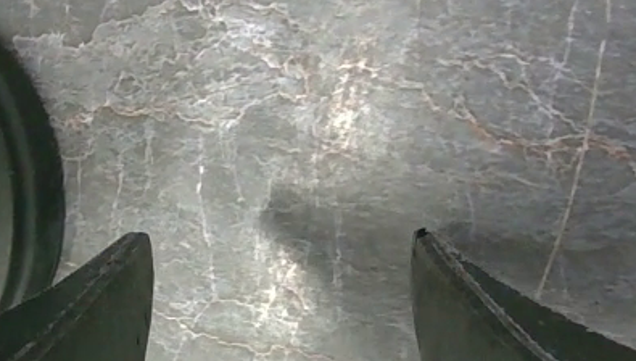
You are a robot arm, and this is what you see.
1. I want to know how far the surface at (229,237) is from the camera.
17.7 cm
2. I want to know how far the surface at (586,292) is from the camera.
14.4 cm
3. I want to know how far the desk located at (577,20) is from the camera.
14.0 cm
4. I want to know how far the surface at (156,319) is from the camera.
19.0 cm
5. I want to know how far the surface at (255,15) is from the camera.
16.8 cm
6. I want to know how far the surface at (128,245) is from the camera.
13.0 cm
